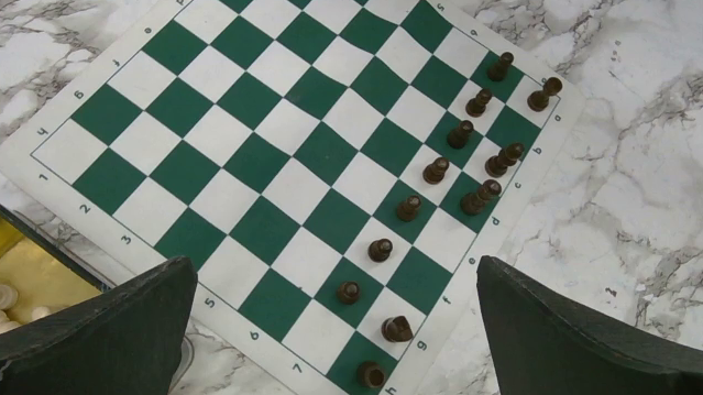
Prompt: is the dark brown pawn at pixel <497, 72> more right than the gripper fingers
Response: Yep.

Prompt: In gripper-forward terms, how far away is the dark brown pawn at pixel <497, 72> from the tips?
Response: Around 10.2 inches.

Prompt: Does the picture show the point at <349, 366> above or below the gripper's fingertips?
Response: Below.

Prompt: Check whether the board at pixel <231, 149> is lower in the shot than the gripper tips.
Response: Nope.

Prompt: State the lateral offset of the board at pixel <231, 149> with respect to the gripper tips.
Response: 3.4 inches to the left.

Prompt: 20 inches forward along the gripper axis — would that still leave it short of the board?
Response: Nope.

